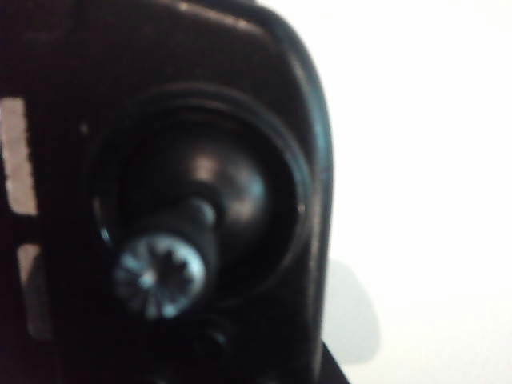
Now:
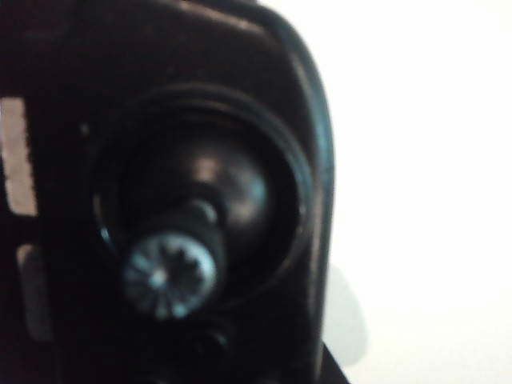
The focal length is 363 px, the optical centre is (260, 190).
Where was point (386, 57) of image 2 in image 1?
[381, 48]
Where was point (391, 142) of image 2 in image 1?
[390, 133]
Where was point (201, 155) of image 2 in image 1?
[200, 155]
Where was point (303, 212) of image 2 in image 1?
[302, 211]
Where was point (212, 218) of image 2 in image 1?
[210, 217]
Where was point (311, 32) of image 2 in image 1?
[305, 27]
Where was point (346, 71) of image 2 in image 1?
[341, 65]
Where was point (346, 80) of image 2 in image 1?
[342, 73]
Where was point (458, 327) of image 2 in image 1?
[466, 317]
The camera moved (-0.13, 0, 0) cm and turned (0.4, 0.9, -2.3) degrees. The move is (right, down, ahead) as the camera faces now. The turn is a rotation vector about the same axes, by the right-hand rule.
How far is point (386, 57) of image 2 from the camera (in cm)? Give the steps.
Same point in image 1: (381, 48)
Lens distortion: small
Corrected for the turn = (381, 48) rotated by (-0.4, -0.9, 2.3) degrees = (380, 56)
Shift in x = 380 − 386 = -6 px, too small to triangulate
Depth ≈ 8.2 cm
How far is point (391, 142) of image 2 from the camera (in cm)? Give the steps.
Same point in image 1: (390, 133)
Lens distortion: small
Corrected for the turn = (390, 133) rotated by (-0.4, -0.9, 2.3) degrees = (386, 141)
Shift in x = 386 − 391 = -5 px, too small to triangulate
Depth ≈ 8.8 cm
